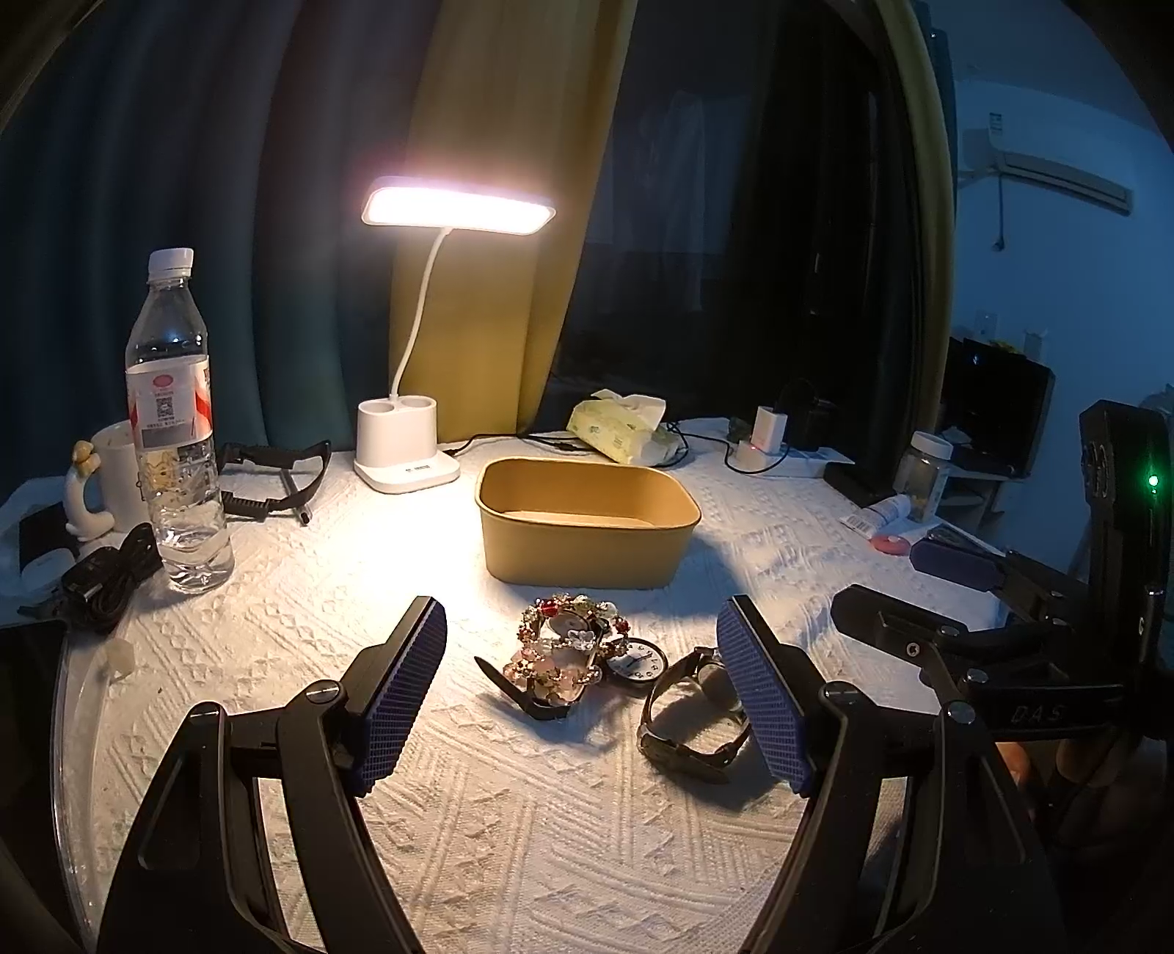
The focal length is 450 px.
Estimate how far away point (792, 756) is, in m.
0.064
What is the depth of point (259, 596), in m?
0.238
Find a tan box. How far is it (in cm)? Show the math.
Pixel: (617, 538)
Edge pixels: (481, 517), (690, 532)
Size in the image = sqrt((690 - 481)**2 + (532 - 517)**2) = 210 px
Actual size ~ 14.1 cm
Distance from the camera = focal length * actual size / size in the image = 450 * 14.1 / 210 = 30.2 cm
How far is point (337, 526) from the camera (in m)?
0.337
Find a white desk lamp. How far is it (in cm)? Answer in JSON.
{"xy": [397, 459], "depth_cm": 44.5}
